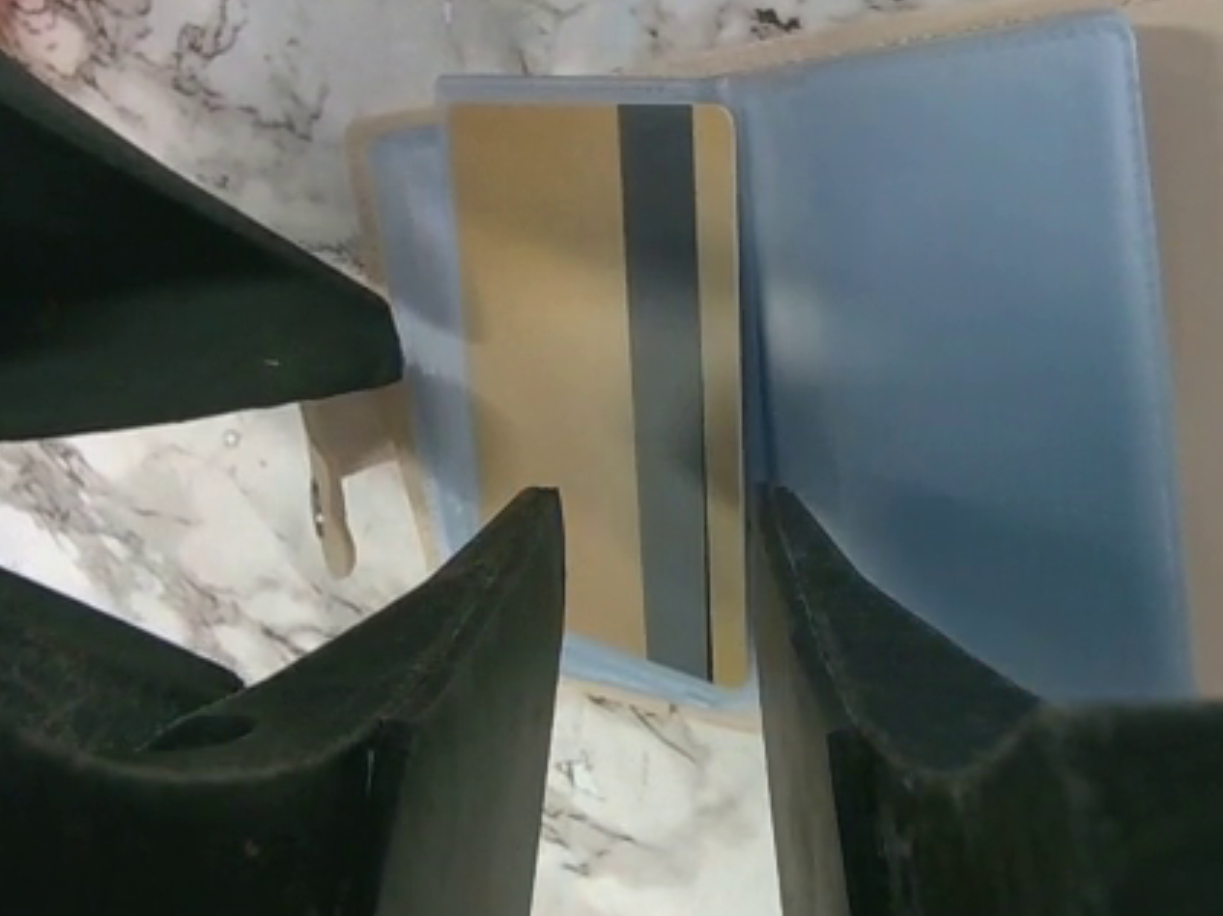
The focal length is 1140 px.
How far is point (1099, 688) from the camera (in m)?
0.13
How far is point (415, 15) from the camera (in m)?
0.19
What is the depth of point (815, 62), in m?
0.14
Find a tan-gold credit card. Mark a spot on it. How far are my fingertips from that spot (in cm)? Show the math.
Where the fingertips would meet: at (653, 513), depth ≈ 14.9 cm
Tan-gold credit card: at (592, 210), depth ≈ 16.3 cm
Ahead = object depth − fingertip depth = 16.3 − 14.9 = 1.4 cm
Right of the fingertips ≈ -0.9 cm
Down from the fingertips ≈ -4.1 cm
Total distance = √(ahead² + right² + down²) = √(1.4² + (-0.9)² + (-4.1)²) = 4.4 cm
